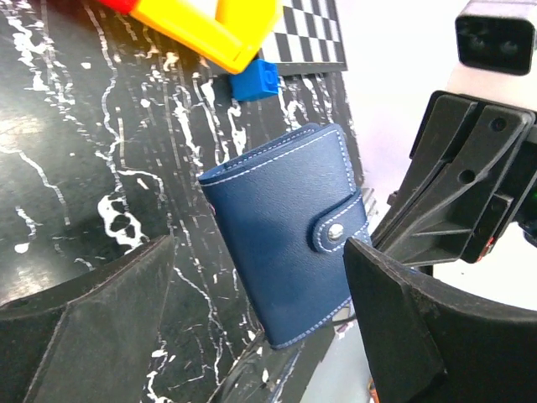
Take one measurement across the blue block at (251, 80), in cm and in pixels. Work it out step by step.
True size ≈ 5.0 cm
Edge pixels: (230, 84), (277, 76)
Size in pixels = √((277 − 230)² + (84 − 76)²) = 48 px
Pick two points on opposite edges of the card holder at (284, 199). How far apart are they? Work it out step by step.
True size ≈ 7.4 cm
Edge pixels: (234, 262), (364, 206)
Size in pixels = √((364 − 234)² + (262 − 206)²) = 142 px
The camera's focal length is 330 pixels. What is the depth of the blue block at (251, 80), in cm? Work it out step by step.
Distance from the camera = focal length × true size ÷ size in pixels = 330 × 5.0 ÷ 48 = 34.4 cm
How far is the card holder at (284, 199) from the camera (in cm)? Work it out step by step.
Distance from the camera = focal length × true size ÷ size in pixels = 330 × 7.4 ÷ 142 = 17.2 cm
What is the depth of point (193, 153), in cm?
30.0
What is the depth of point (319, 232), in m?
0.163
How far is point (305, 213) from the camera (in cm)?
16.3
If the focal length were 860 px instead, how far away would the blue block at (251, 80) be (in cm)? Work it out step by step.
Distance from the camera = focal length × true size ÷ size in pixels = 860 × 5.0 ÷ 48 = 89.6 cm
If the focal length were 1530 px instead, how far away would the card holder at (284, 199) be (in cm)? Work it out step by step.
Distance from the camera = focal length × true size ÷ size in pixels = 1530 × 7.4 ÷ 142 = 79.7 cm
